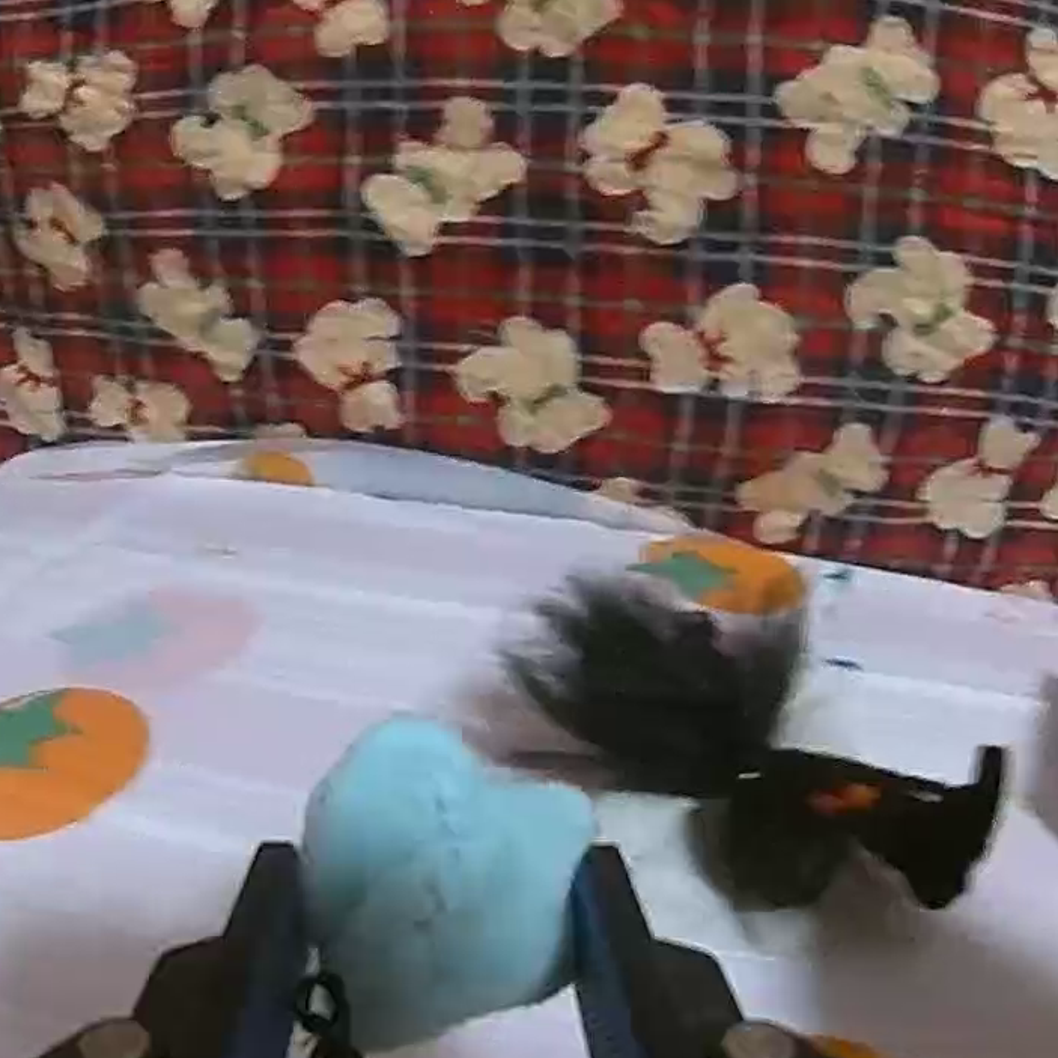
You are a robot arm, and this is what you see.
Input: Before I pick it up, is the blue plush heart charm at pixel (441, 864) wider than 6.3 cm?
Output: No.
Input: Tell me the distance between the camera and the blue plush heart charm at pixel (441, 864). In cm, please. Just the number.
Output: 11.1
